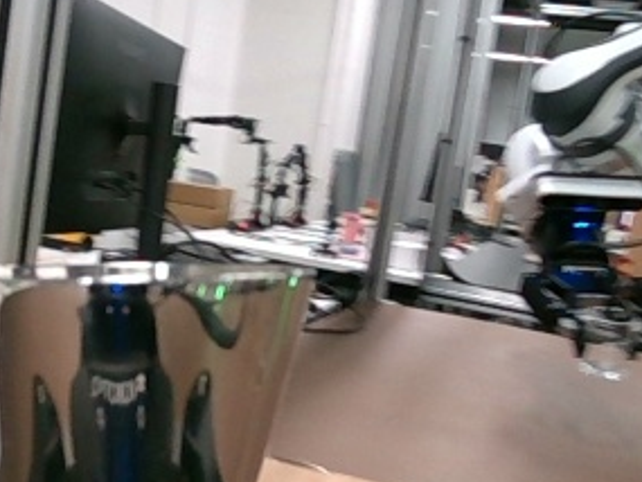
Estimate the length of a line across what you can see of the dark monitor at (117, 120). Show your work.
Real span ≈ 31.0 cm
Opposite edges: (104, 227), (130, 20)
Span in the image = √((130 - 104)² + (227 - 20)²) = 209 px
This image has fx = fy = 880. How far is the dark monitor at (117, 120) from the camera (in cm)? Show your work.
Depth = focal length · real span / span in the image = 880 · 31.0 / 209 = 130.5 cm
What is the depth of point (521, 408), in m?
1.01
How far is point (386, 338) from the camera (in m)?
1.33
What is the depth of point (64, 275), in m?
0.10
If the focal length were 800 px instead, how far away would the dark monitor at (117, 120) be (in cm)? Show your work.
Depth = focal length · real span / span in the image = 800 · 31.0 / 209 = 118.7 cm
